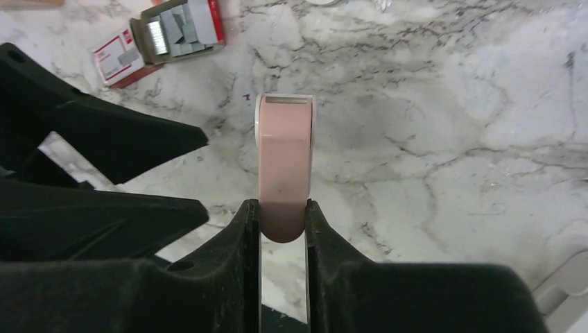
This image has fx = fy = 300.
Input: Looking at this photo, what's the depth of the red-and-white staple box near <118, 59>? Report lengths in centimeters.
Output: Measured from the camera, the red-and-white staple box near <118, 59> is 26.5 centimeters away.
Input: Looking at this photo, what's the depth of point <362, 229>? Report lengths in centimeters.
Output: Measured from the camera, point <362, 229> is 22.9 centimeters away.
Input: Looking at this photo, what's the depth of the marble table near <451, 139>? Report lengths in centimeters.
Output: Measured from the camera, the marble table near <451, 139> is 18.0 centimeters away.
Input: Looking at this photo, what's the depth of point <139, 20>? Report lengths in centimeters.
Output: Measured from the camera, point <139, 20> is 24.2 centimeters away.
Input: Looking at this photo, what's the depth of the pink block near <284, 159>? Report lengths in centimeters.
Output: Measured from the camera, the pink block near <284, 159> is 13.0 centimeters away.
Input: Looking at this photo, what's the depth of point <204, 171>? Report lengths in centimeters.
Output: Measured from the camera, point <204, 171> is 28.6 centimeters away.
